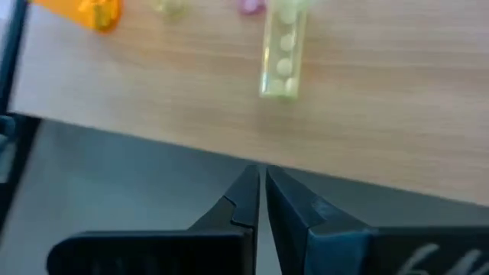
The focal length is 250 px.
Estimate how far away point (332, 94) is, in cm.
14.4
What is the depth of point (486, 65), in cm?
12.1
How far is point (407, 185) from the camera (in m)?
0.13
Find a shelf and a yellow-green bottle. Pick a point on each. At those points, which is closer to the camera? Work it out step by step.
Shelf: pixel (397, 114), depth: about 13.3 cm
Yellow-green bottle: pixel (283, 56), depth: about 15.4 cm
Depths: 13.3 < 15.4
Closer: shelf
